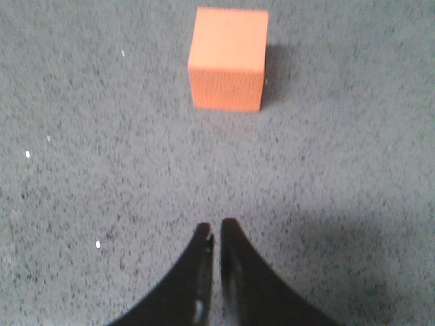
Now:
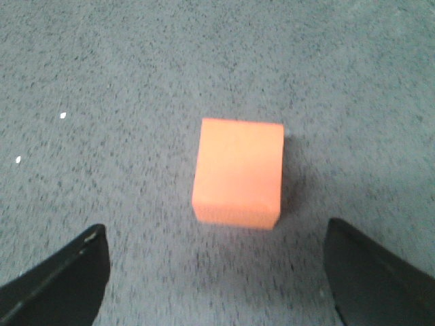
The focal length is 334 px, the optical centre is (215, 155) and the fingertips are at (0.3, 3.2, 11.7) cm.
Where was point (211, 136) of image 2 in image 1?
[205, 19]
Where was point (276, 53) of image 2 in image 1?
out of view
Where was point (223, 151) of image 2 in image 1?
[215, 30]
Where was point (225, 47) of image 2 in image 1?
out of view
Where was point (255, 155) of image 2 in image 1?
[243, 32]
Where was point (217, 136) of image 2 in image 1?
[210, 20]
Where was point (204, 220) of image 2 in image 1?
[200, 105]
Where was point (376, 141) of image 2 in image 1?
[353, 46]
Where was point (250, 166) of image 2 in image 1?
[238, 39]
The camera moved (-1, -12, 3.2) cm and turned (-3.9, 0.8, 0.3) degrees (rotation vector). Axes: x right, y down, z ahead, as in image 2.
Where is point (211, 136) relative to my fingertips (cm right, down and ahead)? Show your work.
In image 1: (205, 19)
Lens distortion: small
With the camera's turn undone = (205, 19) rotated by (3.9, -0.8, -0.3) degrees = (199, -8)
Shift in y = -8 - 136 = -144 px
Pixels from centre = -8 - 155 = -163 px
Depth = (focal length * move down - pixels from centre * move ahead) / shift = (334 * (-12) - (-163) * 3.2) / (-144) = (-4008 - (-521.6)) / (-144) = -3486.4 / (-144) = 24.2 cm
Right of the camera = (x - centre x) * depth / focal length = (211 - 215) * 24.2 / 334 = -0.3 cm
Down from the camera = (y - centre y) * depth / focal length = (136 - 155) * 24.2 / 334 = -1.4 cm
From the fingertips = (right, down, depth) - fingertips = (-0.3, -1.4, 24.2) - (0.3, 3.2, 11.7) = (-0.6, -4.6, 12.5) cm
Between the fingers? no
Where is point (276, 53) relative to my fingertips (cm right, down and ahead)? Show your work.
In image 1: out of view, so can't triangulate
Depth by eye: about 33.9 cm
Right of the camera: about 6.2 cm
Down from the camera: about -10.2 cm
From the fingertips = (right, down, depth) - fingertips = (6.2, -10.2, 33.9) - (0.3, 3.2, 11.7) = (5.9, -13.4, 22.2) cm
Between the fingers? no
